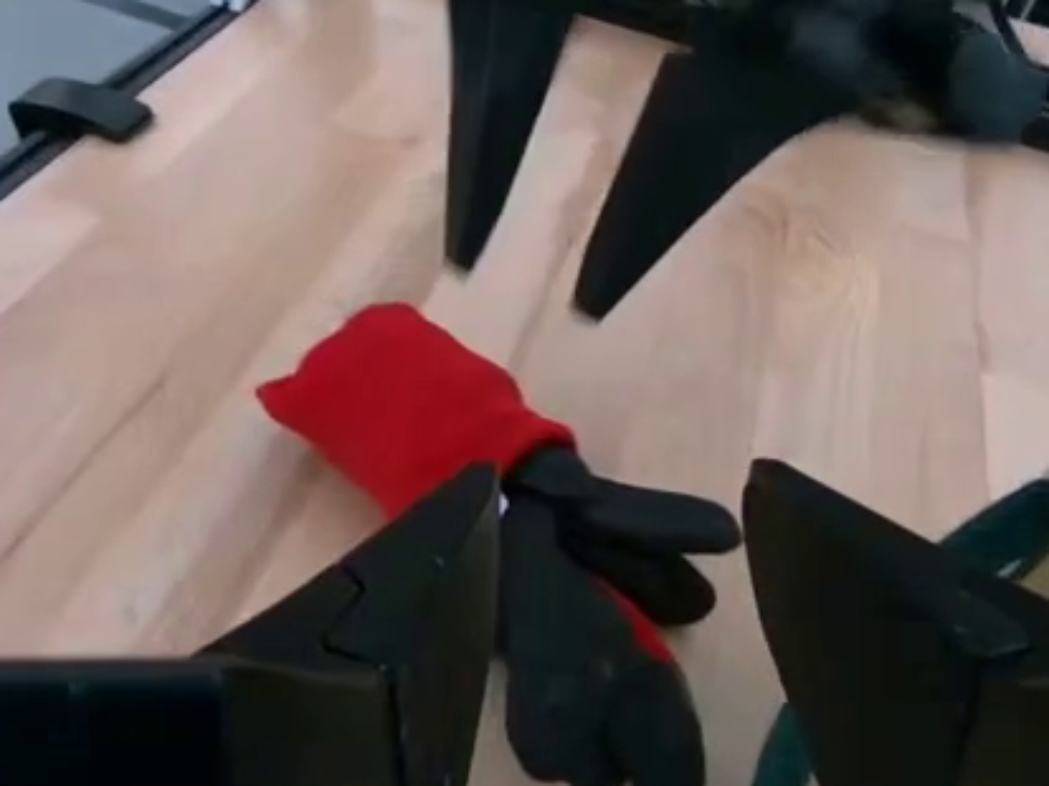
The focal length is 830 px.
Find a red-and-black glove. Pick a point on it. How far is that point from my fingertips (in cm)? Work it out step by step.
Where the fingertips would meet: at (615, 493), depth ≈ 10.9 cm
Red-and-black glove: at (409, 409), depth ≈ 23.7 cm
Ahead = object depth - fingertip depth = 23.7 - 10.9 = 12.8 cm
Right of the fingertips ≈ -4.7 cm
Down from the fingertips ≈ -0.2 cm
Straight-line distance = √(ahead² + right² + down²) = √(12.8² + (-4.7)² + (-0.2)²) = 13.6 cm
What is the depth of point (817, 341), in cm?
35.8
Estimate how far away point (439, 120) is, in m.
0.428
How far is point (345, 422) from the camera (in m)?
0.248
